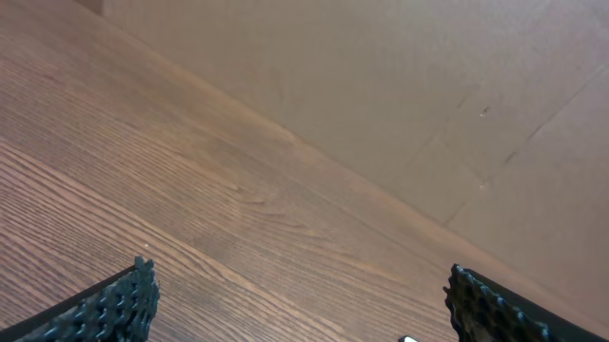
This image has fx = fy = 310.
Of point (86, 213) and point (304, 125), nearest the camera position is point (86, 213).
Given point (229, 280) and point (562, 294), the farther one from the lens is point (562, 294).
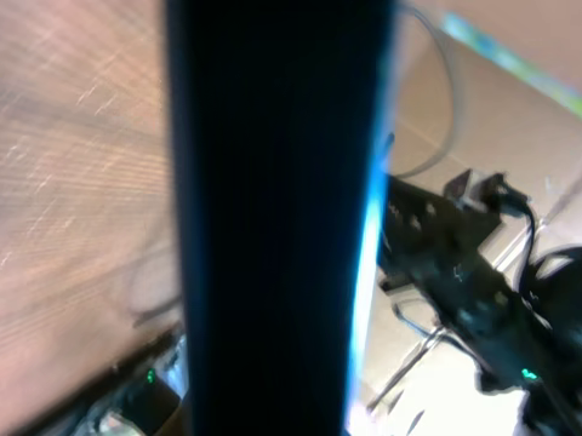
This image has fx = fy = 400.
Of point (51, 366) and point (6, 300), nearest the camera position is point (6, 300).
Given point (441, 126) and point (124, 125), the farther one from the lens is point (441, 126).
